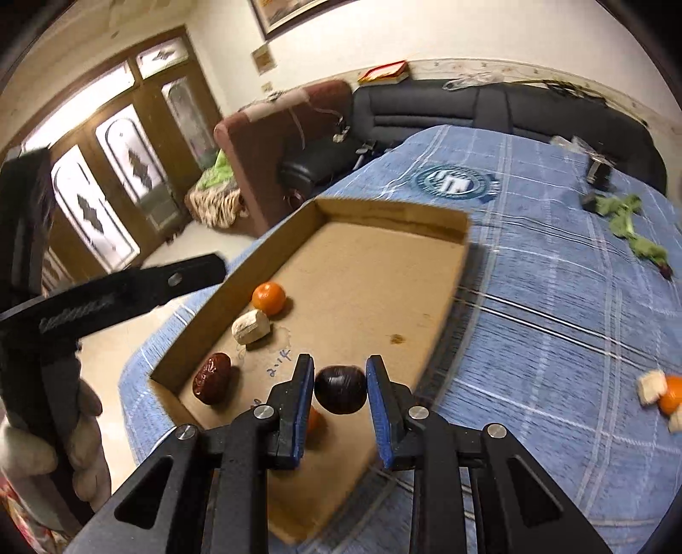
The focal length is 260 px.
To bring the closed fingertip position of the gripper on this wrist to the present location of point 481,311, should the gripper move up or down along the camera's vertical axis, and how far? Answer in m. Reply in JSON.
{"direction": "up", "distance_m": 0.021}

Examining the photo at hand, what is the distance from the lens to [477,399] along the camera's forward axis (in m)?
0.155

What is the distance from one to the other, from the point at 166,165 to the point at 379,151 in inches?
104.14

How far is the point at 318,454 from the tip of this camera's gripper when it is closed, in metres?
0.081

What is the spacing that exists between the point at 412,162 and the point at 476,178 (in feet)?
0.415

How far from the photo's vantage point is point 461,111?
3.102 ft

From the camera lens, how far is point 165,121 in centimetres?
208.4

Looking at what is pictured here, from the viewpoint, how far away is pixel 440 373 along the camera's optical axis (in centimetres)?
17.7

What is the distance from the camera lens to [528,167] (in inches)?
13.49

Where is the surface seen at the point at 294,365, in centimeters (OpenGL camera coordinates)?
(-3.6, -5.9, -21.1)

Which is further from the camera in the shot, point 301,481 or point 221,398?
point 221,398

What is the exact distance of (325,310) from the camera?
0.244 meters

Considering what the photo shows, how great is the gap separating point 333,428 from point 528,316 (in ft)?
0.609

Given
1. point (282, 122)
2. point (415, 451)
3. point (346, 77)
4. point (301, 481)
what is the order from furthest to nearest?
1. point (346, 77)
2. point (282, 122)
3. point (301, 481)
4. point (415, 451)

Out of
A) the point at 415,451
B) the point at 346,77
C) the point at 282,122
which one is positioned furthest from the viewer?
the point at 346,77

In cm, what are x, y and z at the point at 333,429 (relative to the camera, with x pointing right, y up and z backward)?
(-0.2, -9.5, -16.7)

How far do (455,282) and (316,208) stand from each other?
220 mm

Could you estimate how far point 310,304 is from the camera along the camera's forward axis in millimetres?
254

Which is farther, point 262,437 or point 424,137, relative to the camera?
point 424,137

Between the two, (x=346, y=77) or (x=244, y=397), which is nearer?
(x=244, y=397)

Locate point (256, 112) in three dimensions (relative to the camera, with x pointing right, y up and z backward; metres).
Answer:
(-0.444, 1.004, -1.146)

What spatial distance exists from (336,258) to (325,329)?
3.68 inches

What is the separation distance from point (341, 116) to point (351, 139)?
0.760ft

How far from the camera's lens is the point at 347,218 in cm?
32.8

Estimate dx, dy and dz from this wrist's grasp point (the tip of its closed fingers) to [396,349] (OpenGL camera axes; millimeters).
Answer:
(45, -7, -70)

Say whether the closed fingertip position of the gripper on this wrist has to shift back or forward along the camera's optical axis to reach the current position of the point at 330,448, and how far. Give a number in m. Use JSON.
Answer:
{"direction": "forward", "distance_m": 0.029}

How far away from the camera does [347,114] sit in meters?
1.425
